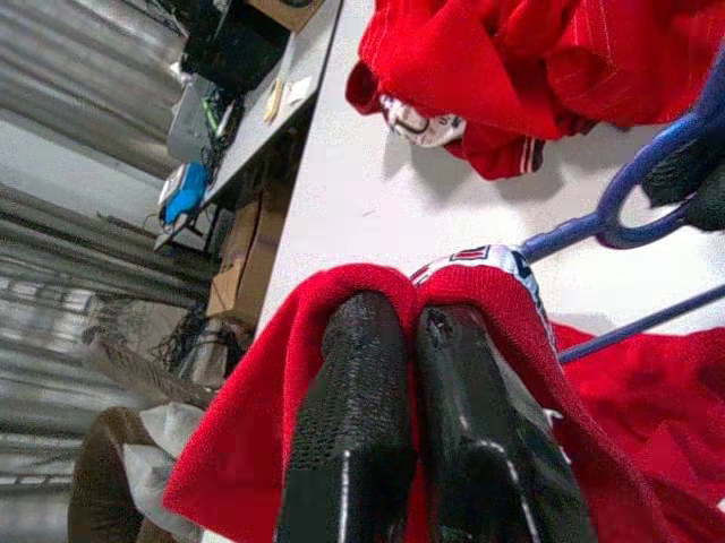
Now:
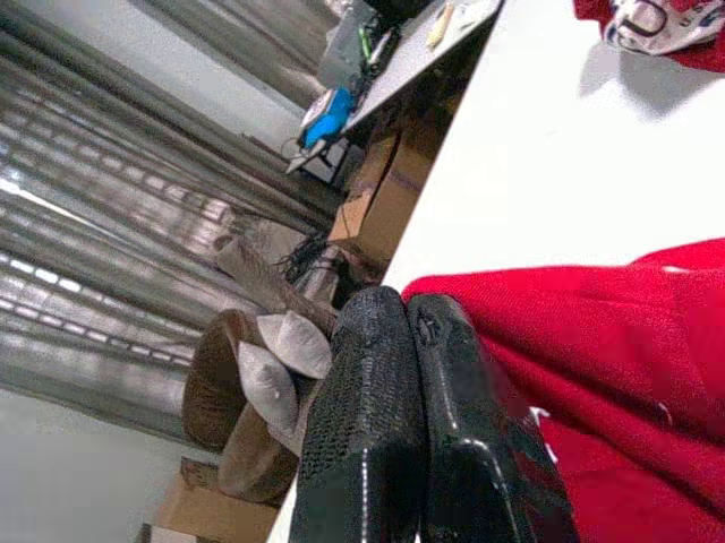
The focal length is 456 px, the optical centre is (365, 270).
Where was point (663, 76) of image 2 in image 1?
[442, 163]
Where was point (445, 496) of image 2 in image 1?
on the gripper
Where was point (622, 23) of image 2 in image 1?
[396, 122]
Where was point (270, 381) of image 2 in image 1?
[161, 485]
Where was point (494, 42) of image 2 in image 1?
[318, 119]
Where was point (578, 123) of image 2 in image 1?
[387, 205]
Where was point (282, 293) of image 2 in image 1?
[161, 384]
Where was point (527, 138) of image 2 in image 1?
[350, 218]
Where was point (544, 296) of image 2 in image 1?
moved
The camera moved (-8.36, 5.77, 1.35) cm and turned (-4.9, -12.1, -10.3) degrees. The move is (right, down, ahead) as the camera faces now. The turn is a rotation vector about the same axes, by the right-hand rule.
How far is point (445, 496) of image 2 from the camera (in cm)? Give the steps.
Match in image 1: it moves with the camera, so can't triangulate
Depth by eye ~ 5.8 cm
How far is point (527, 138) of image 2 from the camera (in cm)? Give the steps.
Match in image 1: (350, 218)
Lens distortion: small
Corrected for the turn = (350, 218) rotated by (4.9, 12.1, 10.3) degrees = (461, 184)
Shift in x = 461 - 527 = -66 px
Pixels from centre = 461 - 365 = 96 px
Depth = (focal length * move right - pixels from centre * move ahead) / shift = (456 * (-8.36) - 96 * 1.35) / (-66) = (-3812.16 - 129.6) / (-66) = -3941.76 / (-66) = 59.7 cm
